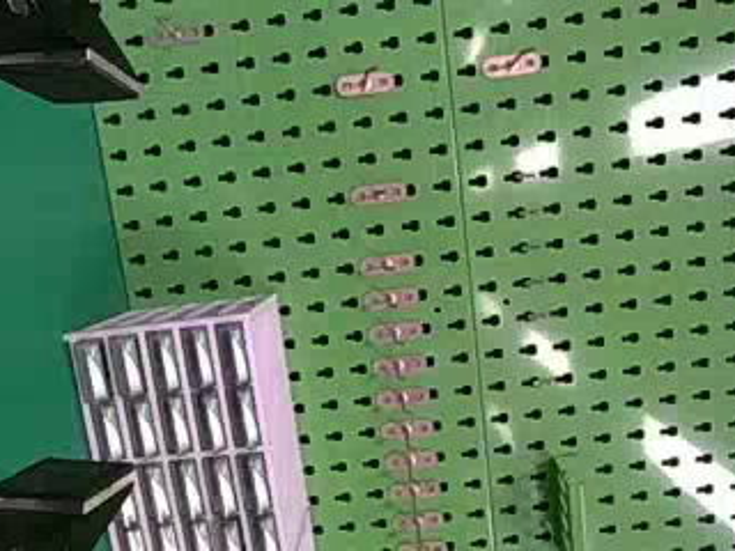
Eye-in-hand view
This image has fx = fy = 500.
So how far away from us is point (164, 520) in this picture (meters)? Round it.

Its depth is about 0.60 m.

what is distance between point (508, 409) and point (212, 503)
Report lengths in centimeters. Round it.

roughly 43 cm

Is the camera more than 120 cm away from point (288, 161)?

no

